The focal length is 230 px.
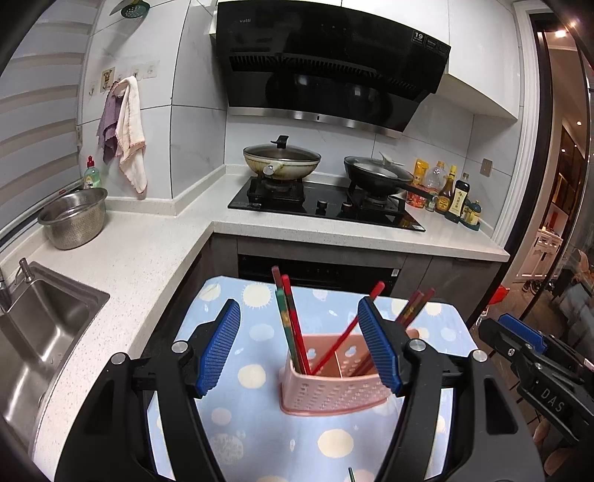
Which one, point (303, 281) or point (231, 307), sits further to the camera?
point (303, 281)

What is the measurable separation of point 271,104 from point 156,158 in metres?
0.62

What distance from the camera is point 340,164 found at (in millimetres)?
1154

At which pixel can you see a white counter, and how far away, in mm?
[149, 252], 478 mm

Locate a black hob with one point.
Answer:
[327, 204]

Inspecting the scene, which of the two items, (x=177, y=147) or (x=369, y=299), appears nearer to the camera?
(x=369, y=299)

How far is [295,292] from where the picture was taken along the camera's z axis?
1.619 ft

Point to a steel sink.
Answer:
(33, 334)

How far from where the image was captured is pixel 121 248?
47.0 cm

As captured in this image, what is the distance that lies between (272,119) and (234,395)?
1.14 m

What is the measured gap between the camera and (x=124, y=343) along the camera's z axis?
0.26 m

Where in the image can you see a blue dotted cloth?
(256,438)

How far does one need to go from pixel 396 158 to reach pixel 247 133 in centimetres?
81.8

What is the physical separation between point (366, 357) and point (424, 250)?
582 millimetres

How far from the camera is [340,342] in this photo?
261 mm

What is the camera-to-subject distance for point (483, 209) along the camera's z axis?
0.95m

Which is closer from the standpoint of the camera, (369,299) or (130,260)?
(369,299)

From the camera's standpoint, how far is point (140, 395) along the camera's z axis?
2.25 inches

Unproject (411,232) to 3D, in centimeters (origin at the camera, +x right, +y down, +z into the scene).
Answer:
(43.1, -3.2, 78.6)

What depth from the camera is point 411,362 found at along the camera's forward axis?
6.9 cm

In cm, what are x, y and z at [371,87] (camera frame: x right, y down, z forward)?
(32.5, -67.6, 80.3)

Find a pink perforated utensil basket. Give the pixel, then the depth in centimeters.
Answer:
(336, 386), 22.1 centimeters
